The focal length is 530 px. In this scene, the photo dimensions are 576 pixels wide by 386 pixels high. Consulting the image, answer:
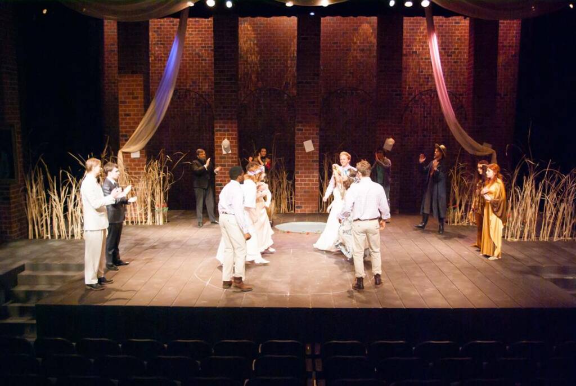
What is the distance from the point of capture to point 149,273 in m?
6.56

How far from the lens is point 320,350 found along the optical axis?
13.1ft

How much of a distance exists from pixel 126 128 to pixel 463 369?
322 inches

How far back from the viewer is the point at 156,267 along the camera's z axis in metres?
6.84

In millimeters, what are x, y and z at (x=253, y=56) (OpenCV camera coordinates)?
(-788, -3160, 12188)

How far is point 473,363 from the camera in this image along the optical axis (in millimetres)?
3627

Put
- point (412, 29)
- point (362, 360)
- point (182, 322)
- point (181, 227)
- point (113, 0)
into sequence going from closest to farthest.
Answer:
point (362, 360), point (182, 322), point (113, 0), point (181, 227), point (412, 29)

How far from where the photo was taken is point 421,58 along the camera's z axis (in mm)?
12039

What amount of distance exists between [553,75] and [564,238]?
3511 mm

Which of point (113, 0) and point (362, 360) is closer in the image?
point (362, 360)

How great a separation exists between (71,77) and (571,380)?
1014 cm

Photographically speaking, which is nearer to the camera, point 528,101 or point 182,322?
point 182,322

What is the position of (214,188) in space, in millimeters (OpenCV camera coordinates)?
(-1578, -91, 11312)

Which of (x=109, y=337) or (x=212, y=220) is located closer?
(x=109, y=337)

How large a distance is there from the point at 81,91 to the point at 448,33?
26.8ft

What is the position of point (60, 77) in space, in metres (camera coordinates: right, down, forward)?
(-4.45, -2.26, 10.30)

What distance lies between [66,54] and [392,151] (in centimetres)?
682

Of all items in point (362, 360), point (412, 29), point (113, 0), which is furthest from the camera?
point (412, 29)

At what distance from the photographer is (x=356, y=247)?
5906 mm

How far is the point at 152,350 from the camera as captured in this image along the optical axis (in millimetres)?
3955

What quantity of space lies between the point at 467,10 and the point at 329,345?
15.9 feet

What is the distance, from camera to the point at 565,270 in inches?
270

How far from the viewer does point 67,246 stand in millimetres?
7859
